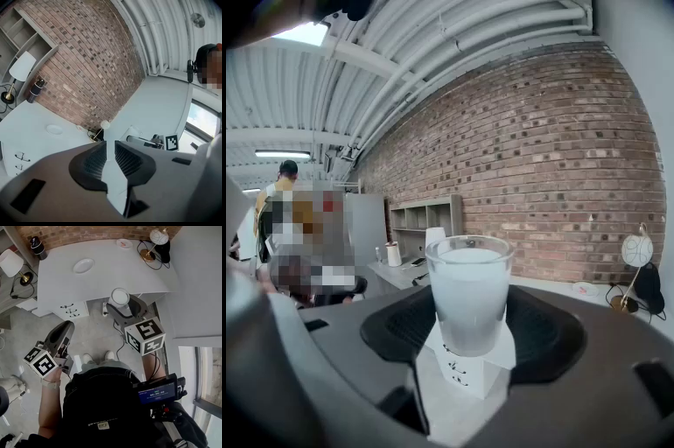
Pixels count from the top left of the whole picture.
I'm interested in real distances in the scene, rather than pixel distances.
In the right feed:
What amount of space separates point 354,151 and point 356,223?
72.26 inches

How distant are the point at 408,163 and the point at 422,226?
0.771 meters

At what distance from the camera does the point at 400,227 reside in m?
1.509

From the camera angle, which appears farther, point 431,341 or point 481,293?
point 431,341

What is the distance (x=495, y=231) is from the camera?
87.1 cm

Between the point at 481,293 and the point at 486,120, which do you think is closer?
the point at 481,293

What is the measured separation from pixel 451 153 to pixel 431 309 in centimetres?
116.3

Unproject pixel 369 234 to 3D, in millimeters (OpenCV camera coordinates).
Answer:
(-1065, 133, 1660)

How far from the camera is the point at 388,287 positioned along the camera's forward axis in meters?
1.179

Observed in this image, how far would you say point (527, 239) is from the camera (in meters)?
0.732

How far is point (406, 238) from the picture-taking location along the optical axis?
1.547m

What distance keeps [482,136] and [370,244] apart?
5.826 feet

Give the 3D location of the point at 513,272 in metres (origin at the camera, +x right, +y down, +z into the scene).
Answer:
(0.427, 0.338, 0.810)

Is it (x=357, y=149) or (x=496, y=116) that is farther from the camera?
(x=357, y=149)

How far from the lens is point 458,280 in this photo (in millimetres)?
64

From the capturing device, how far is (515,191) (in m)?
0.751

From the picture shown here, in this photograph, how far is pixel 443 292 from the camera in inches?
2.80
